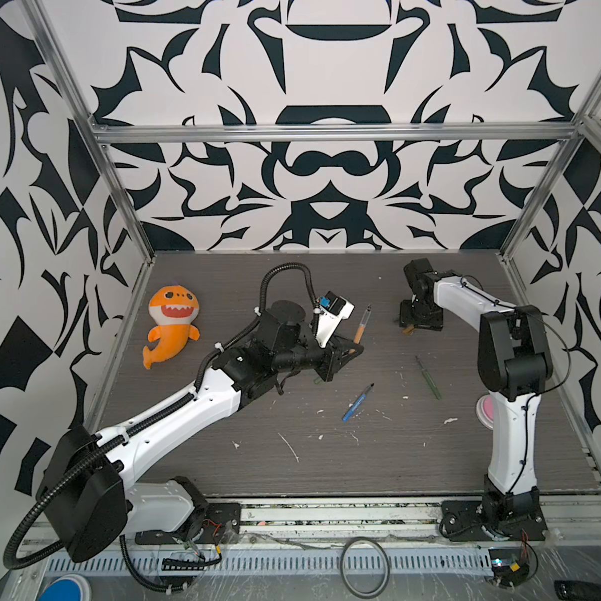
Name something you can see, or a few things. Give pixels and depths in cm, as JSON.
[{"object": "orange shark plush toy", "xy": [174, 309], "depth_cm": 98.8}, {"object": "blue pen", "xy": [357, 402], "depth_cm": 91.2}]
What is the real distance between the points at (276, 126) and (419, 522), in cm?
95.6
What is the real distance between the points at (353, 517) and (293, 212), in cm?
82.8
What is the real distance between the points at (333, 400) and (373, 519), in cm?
25.9
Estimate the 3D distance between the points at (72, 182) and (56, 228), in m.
0.135
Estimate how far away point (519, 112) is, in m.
0.953
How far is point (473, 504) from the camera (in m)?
0.770
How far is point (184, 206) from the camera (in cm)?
115.8
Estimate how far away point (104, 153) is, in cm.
99.5
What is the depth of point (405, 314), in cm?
96.8
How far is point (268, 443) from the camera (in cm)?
85.7
